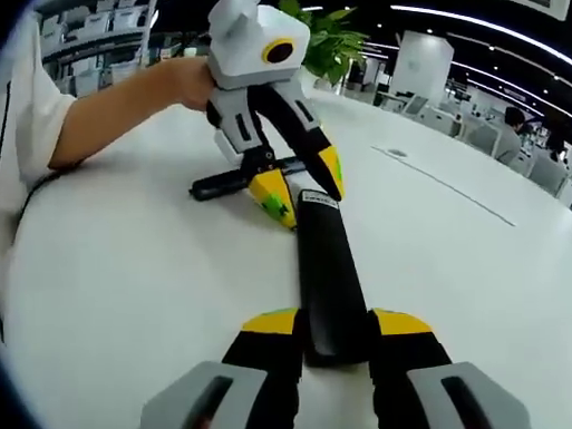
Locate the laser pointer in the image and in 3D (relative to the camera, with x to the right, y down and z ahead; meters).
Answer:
[224, 183], at (-0.060, -0.029, 0.219)

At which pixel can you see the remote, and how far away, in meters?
(325, 274), 0.138 meters

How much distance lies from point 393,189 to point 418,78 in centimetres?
544.2

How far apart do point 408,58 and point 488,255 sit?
567.8 cm

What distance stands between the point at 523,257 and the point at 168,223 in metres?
0.39

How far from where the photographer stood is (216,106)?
6.93 inches

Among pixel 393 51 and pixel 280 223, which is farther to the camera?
pixel 393 51

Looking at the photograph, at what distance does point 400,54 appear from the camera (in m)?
3.95

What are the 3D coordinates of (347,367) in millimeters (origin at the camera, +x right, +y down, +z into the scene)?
(28, 81, 102)

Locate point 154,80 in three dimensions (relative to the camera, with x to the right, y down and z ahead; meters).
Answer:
(-0.157, -0.144, 0.203)

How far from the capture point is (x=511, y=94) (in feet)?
10.40

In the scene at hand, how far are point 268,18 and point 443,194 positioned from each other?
31.1cm

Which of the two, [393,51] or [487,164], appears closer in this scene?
[487,164]

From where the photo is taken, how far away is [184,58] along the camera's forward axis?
200 millimetres

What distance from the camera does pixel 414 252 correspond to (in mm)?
178

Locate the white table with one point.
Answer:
[120,302]

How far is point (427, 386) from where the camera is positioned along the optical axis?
4.5 centimetres

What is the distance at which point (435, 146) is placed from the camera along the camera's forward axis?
1.719 ft

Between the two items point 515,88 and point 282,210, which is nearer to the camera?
point 282,210

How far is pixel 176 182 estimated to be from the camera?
234 mm
